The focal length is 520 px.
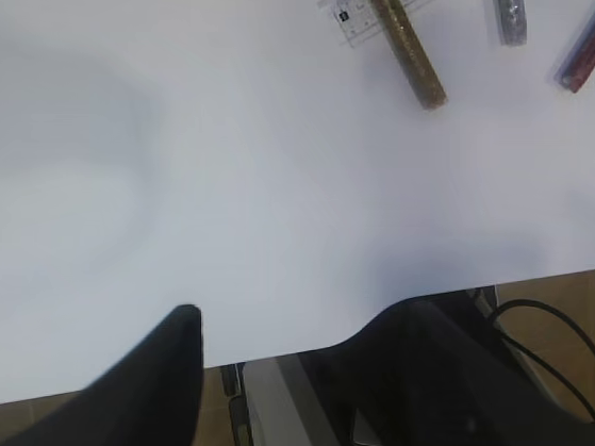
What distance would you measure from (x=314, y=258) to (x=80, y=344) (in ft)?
0.504

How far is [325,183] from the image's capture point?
0.339m

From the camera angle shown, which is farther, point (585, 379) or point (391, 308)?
point (585, 379)

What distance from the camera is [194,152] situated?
0.322m

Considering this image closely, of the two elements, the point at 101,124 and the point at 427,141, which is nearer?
the point at 101,124

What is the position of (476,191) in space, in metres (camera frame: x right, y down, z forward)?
(0.122, -0.022, 0.359)

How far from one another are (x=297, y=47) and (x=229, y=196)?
0.103 meters

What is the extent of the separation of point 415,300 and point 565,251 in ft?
0.378

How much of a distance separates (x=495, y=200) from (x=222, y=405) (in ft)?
2.811

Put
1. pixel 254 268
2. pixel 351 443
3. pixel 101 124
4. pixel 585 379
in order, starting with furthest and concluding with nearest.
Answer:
pixel 585 379 → pixel 351 443 → pixel 254 268 → pixel 101 124

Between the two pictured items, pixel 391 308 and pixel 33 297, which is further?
pixel 391 308

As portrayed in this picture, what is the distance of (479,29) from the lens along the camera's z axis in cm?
34.5

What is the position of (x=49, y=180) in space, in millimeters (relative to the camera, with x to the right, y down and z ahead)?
(-146, -25, 310)

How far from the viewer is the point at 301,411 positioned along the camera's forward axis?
0.754 metres

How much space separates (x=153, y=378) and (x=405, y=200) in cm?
28.3

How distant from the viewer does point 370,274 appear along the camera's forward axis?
35.2 cm

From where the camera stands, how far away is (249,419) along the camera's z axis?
960 mm

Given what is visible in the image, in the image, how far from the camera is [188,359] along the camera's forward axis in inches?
4.17

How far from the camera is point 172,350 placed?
0.096 meters

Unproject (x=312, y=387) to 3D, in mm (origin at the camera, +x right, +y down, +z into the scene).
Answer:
(22, 245, 793)

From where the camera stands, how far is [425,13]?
33.7 cm

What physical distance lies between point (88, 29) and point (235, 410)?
797mm

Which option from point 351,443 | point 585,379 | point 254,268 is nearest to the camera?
point 254,268
